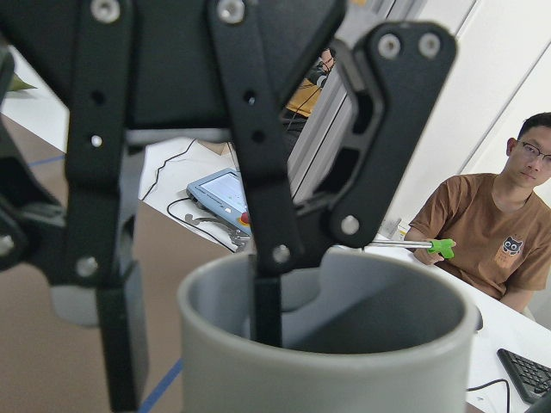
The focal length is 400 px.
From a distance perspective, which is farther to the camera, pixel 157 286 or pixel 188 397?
pixel 157 286

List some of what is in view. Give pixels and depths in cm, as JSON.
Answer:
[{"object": "operator", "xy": [491, 232], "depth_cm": 145.7}]

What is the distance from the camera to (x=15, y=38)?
89mm

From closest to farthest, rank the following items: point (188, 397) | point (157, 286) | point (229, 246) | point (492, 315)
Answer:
point (188, 397) < point (157, 286) < point (229, 246) < point (492, 315)

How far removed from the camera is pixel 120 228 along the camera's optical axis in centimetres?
10.3

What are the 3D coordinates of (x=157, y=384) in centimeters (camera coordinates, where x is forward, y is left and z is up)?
(41.0, 12.2, -18.5)

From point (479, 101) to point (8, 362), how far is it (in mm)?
2359

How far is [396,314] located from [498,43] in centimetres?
237.1

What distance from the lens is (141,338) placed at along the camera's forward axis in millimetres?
122

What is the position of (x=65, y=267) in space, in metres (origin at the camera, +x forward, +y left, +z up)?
(0.102, 0.054, -0.016)

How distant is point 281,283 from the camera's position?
0.362 ft

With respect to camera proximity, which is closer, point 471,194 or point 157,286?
point 157,286

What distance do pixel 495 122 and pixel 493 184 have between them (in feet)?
2.882

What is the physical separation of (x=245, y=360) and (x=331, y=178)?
5.4cm

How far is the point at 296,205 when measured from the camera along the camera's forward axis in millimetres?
112

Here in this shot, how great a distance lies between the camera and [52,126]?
994 millimetres

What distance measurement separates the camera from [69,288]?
0.341ft

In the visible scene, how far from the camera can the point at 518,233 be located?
1.435 metres
